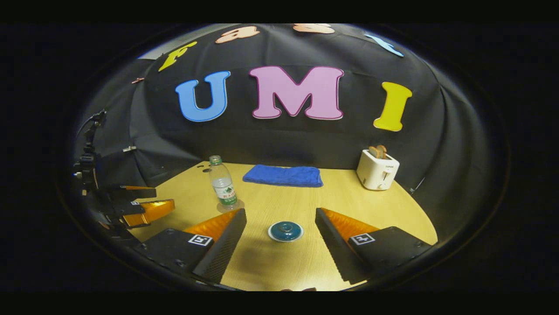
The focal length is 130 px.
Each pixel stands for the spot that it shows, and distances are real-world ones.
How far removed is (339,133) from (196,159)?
88.5cm

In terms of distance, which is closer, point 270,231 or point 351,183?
point 270,231

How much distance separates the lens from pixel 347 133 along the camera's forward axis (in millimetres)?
526

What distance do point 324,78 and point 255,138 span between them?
45.5 cm

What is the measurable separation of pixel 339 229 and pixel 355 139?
1.906 feet

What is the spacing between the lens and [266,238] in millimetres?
302

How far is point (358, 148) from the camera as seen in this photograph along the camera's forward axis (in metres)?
0.565

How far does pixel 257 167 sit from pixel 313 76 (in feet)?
1.911

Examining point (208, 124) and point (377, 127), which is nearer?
point (377, 127)

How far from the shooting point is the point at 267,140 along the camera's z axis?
624 millimetres

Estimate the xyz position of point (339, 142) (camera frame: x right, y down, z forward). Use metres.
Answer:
(0.283, -0.134, 0.566)

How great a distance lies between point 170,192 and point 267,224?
0.529 m

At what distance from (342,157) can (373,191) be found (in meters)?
0.256

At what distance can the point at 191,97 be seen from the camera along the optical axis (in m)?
0.444

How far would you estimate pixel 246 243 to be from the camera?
27.9 cm

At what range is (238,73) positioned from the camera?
38.2cm

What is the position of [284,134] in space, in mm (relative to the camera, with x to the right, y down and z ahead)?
(19, -172, 587)

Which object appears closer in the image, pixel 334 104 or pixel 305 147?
pixel 334 104

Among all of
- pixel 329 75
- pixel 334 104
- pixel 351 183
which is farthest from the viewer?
pixel 351 183

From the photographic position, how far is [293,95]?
446mm

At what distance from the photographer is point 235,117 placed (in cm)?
55.0

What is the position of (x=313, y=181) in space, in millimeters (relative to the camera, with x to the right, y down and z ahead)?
(145, 67, 559)

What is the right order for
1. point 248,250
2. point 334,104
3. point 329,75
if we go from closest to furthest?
point 248,250, point 329,75, point 334,104
